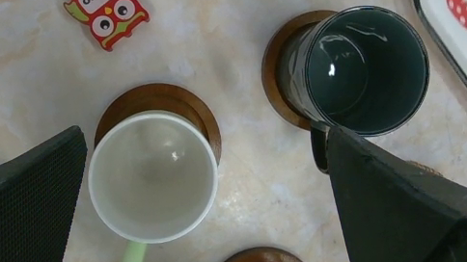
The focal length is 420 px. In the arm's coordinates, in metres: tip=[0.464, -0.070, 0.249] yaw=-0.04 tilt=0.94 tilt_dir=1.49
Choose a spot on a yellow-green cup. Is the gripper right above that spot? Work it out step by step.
Yellow-green cup: pixel (152, 178)
Spot straight below the gripper: (195, 127)
Offset right in the image ≈ -0.033 m
Offset up in the image ≈ -0.047 m
Image right, in the arm's axes = (cos(yaw), sin(yaw)) = (cos(-0.04), sin(-0.04)) = (0.999, -0.040)
Image up, in the arm's axes = (-sin(yaw), cos(yaw)) = (0.040, 0.999)
Move = offset right × image right + offset up × image up = -0.033 × (0.999, -0.040) + (-0.047) × (0.040, 0.999) = (-0.035, -0.046) m
New position = tip + move = (0.464, -0.070) + (-0.035, -0.046) = (0.429, -0.116) m
Distance to move = √((-0.035)² + (-0.046)²) = 0.058 m
Lined up (within 0.02 m)? 0.058 ≥ 0.02, so no
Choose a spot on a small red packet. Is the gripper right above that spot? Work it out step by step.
Small red packet: pixel (104, 4)
Spot straight below the gripper: (195, 127)
Offset right in the image ≈ -0.074 m
Offset up in the image ≈ 0.100 m
Image right, in the arm's axes = (cos(yaw), sin(yaw)) = (cos(-0.04), sin(-0.04)) = (0.999, -0.040)
Image up, in the arm's axes = (-sin(yaw), cos(yaw)) = (0.040, 0.999)
Move = offset right × image right + offset up × image up = -0.074 × (0.999, -0.040) + 0.100 × (0.040, 0.999) = (-0.070, 0.103) m
New position = tip + move = (0.464, -0.070) + (-0.070, 0.103) = (0.394, 0.033) m
Distance to move = √((-0.070)² + 0.103²) = 0.125 m
Lined up (within 0.02 m)? 0.125 ≥ 0.02, so no
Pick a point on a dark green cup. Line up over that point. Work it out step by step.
Dark green cup: pixel (365, 69)
Spot straight below the gripper: (195, 127)
Offset right in the image ≈ 0.154 m
Offset up in the image ≈ 0.048 m
Image right, in the arm's axes = (cos(yaw), sin(yaw)) = (cos(-0.04), sin(-0.04)) = (0.999, -0.040)
Image up, in the arm's axes = (-sin(yaw), cos(yaw)) = (0.040, 0.999)
Move = offset right × image right + offset up × image up = 0.154 × (0.999, -0.040) + 0.048 × (0.040, 0.999) = (0.156, 0.042) m
New position = tip + move = (0.464, -0.070) + (0.156, 0.042) = (0.620, -0.028) m
Distance to move = √(0.156² + 0.042²) = 0.162 m
Lined up before the move (within 0.02 m)? 0.162 ≥ 0.02, so no
